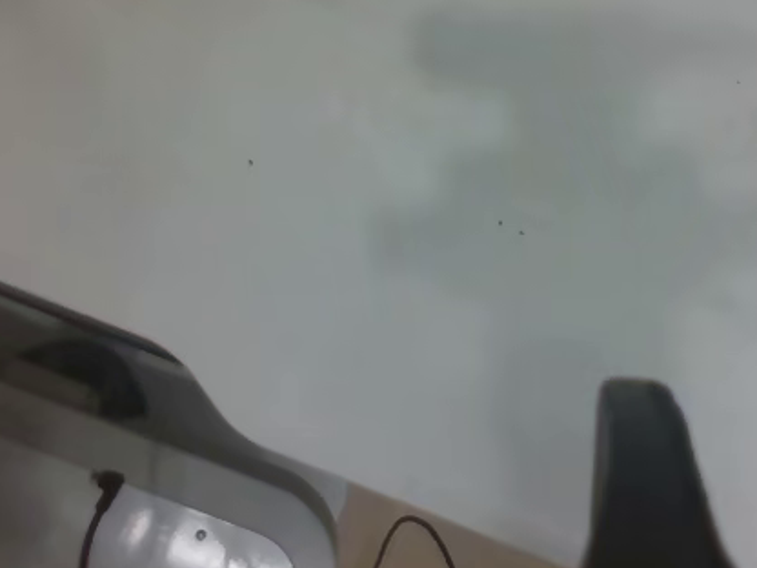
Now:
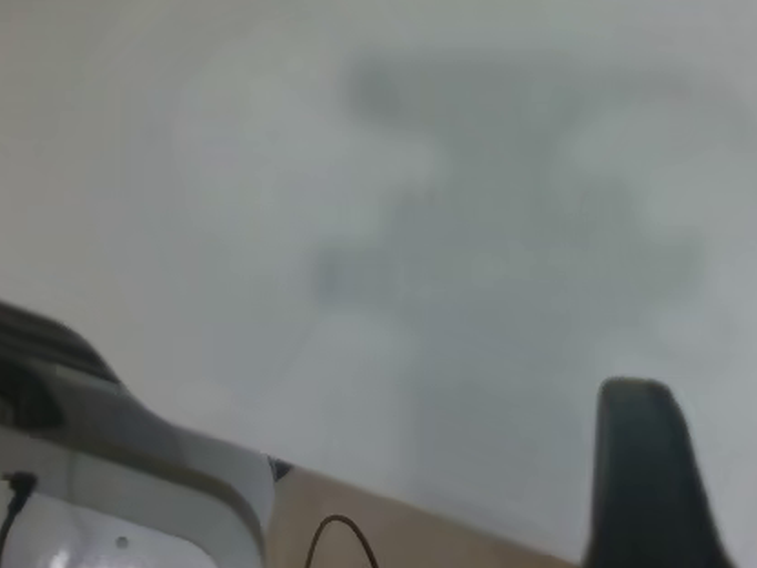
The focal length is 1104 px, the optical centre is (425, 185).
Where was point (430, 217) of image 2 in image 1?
[523, 251]
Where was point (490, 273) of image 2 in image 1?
[581, 310]
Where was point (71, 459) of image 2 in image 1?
[153, 450]
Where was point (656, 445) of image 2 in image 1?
on the gripper
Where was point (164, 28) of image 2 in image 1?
[266, 57]
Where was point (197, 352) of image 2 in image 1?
[288, 376]
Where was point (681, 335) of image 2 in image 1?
out of view
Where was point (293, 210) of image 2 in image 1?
[387, 240]
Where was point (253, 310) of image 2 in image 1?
[344, 337]
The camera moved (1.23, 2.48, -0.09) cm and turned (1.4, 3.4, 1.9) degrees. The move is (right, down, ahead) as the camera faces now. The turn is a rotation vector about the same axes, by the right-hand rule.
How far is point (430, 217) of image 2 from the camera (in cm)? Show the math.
Match in image 1: (523, 251)
Lens distortion: small
With the camera's turn undone = (523, 251) rotated by (-1.4, -3.4, -1.9) degrees = (460, 276)
Disparity in y = 276 - 217 = 59 px
Pixels from centre = 276 - 185 = 91 px
Depth = (focal length · move down - pixels from centre · move ahead) / disparity = (1104 · 2.48 - 91 · (-0.09)) / 59 = (2737.92 - (-8.19)) / 59 = 2746.11 / 59 = 46.5 cm
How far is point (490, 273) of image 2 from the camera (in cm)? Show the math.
Match in image 1: (581, 310)
Lens distortion: small
With the camera's turn undone = (581, 310) rotated by (-1.4, -3.4, -1.9) degrees = (520, 332)
Disparity in y = 332 - 273 = 59 px
Pixels from centre = 332 - 185 = 147 px
Depth = (focal length · move down - pixels from centre · move ahead) / disparity = (1104 · 2.48 - 147 · (-0.09)) / 59 = (2737.92 - (-13.23)) / 59 = 2751.15 / 59 = 46.6 cm
